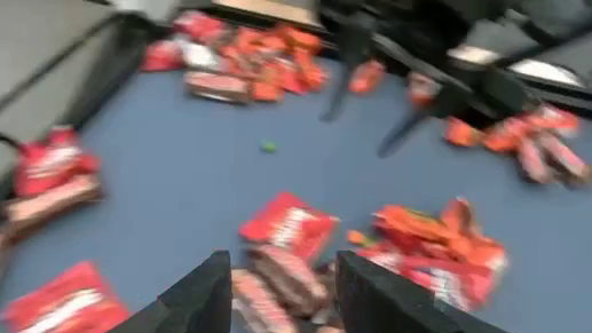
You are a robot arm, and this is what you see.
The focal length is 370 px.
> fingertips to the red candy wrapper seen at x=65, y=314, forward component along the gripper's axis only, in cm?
15.1 cm.
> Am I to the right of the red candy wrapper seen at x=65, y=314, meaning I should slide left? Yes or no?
Yes.
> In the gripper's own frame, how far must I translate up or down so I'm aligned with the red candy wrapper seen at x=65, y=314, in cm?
12.4 cm down.
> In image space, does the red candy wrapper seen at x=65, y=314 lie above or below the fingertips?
Below.
